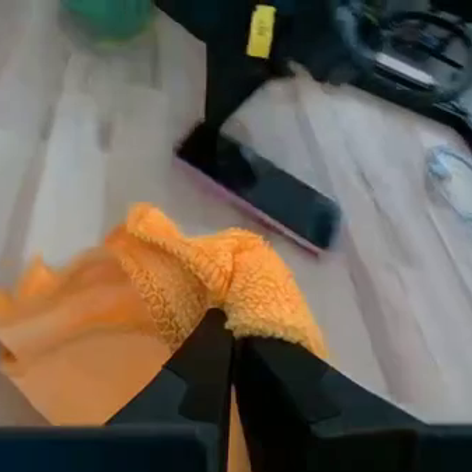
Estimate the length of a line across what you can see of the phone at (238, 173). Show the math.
Actual span ≈ 15.4 cm
Edges: (184, 139), (335, 234)
Span in the image = √((335 - 184)² + (234 - 139)²) = 178 px
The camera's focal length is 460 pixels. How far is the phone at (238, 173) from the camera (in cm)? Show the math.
Depth = focal length × actual span / span in the image = 460 × 15.4 / 178 = 39.8 cm
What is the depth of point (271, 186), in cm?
39.7
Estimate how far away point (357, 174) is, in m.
0.498
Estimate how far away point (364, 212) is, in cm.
45.4
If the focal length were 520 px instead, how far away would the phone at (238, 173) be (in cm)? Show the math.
Depth = focal length × actual span / span in the image = 520 × 15.4 / 178 = 45.0 cm
